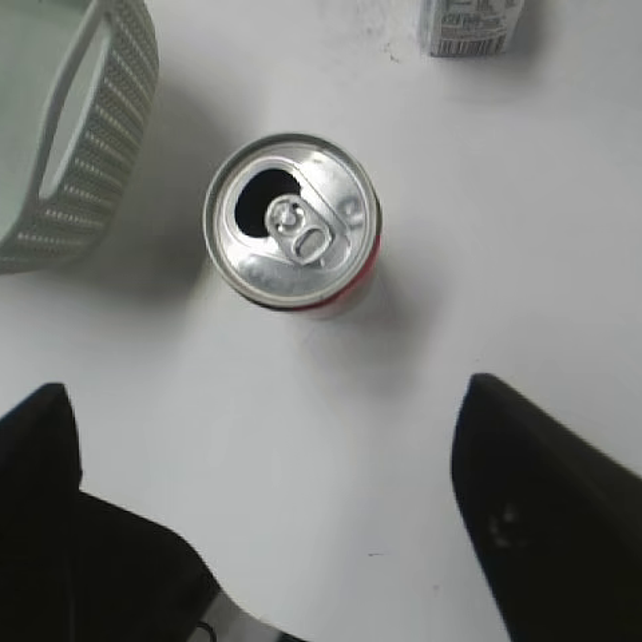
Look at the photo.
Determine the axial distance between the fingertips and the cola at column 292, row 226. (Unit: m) 0.079 meters
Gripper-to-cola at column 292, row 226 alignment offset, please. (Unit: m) 0.008 meters to the right, 0.014 meters up
